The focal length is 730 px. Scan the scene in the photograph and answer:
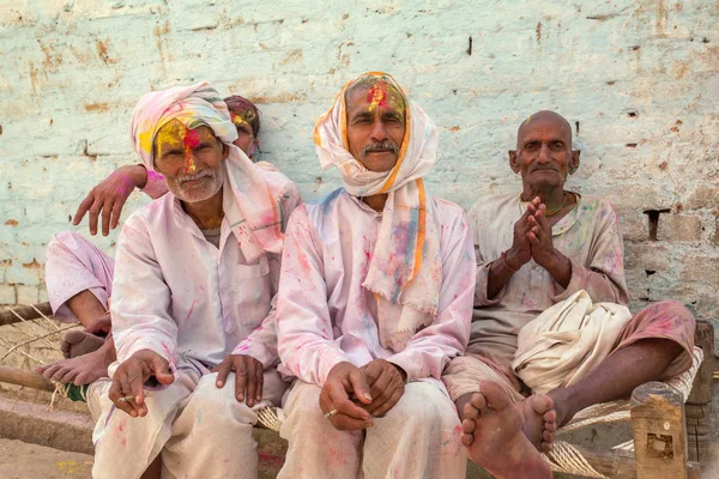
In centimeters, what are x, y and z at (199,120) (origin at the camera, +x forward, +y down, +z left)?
(306, -50, 67)

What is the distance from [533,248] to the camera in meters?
3.07

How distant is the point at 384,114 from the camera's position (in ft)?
9.68

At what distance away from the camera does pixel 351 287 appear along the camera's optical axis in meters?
2.89

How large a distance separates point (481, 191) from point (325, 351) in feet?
5.70

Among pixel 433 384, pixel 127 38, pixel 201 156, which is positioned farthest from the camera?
pixel 127 38

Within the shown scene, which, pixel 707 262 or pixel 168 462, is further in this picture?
pixel 707 262

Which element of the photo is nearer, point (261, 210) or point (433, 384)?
point (433, 384)

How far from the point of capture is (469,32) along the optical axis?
3918mm

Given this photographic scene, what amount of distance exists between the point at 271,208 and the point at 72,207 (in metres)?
2.54

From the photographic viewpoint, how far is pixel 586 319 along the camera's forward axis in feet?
9.46

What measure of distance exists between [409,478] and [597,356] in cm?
93

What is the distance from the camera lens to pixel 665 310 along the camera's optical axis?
2.82 m

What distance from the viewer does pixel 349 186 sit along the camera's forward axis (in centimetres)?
303

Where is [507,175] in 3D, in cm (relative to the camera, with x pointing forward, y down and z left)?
(393, -34, -80)

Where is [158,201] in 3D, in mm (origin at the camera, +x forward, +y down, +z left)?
(3238, -167, 889)

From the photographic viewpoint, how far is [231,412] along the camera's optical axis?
265 centimetres

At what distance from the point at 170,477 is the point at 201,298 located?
2.41 ft

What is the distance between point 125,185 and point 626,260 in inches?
98.9

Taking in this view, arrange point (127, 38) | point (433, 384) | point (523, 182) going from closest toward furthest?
point (433, 384)
point (523, 182)
point (127, 38)

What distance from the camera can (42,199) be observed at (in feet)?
17.1

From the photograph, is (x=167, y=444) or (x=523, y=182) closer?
(x=167, y=444)

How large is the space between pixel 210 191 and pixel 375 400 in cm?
119
